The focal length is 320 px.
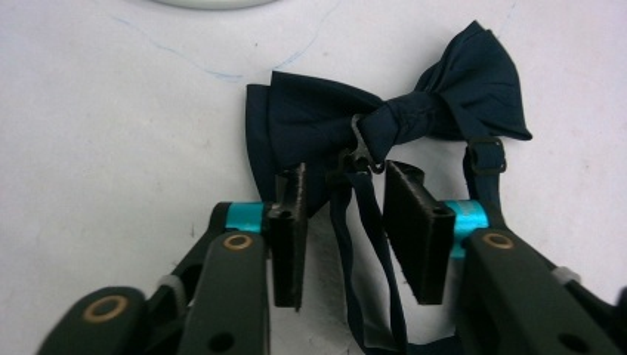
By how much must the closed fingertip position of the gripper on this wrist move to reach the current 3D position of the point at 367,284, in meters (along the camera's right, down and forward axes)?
(0.011, 0.032, 0.002)

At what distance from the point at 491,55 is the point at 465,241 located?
0.094 metres

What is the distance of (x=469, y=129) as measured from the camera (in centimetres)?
10.7

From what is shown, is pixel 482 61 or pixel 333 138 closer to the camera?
pixel 333 138

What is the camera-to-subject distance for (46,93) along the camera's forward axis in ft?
0.363

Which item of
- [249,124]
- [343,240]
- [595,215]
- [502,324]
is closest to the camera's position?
[502,324]

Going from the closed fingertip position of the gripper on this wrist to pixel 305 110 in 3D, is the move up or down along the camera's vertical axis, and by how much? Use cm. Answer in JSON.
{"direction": "up", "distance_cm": 2.8}

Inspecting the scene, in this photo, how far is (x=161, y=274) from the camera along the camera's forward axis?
0.104 meters

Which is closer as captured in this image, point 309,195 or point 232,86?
point 309,195

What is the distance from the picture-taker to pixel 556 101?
0.147 meters

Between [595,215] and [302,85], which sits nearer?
[302,85]

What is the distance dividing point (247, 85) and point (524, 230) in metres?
0.124

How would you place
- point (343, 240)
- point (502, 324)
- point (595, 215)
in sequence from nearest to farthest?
point (502, 324) → point (343, 240) → point (595, 215)

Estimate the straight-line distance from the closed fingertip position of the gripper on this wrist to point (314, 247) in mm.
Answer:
21

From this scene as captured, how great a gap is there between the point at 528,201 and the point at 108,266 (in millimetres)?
159

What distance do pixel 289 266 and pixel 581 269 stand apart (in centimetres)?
13.1

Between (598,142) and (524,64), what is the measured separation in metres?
0.049

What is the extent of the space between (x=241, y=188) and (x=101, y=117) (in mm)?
55

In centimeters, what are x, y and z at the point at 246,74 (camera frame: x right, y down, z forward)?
(-2.6, -4.0, 12.4)

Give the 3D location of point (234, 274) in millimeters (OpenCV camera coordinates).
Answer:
(-14, 17, 57)

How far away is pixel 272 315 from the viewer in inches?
4.24

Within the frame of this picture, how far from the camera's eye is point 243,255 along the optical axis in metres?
0.062

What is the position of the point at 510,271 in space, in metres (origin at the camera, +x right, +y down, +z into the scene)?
(0.035, 0.017, 0.057)

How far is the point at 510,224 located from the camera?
0.129 m

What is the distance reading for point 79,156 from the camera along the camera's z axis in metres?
0.108

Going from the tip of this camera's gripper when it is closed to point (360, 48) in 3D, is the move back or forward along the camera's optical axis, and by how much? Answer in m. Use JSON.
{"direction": "forward", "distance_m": 0.023}

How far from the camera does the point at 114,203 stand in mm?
106
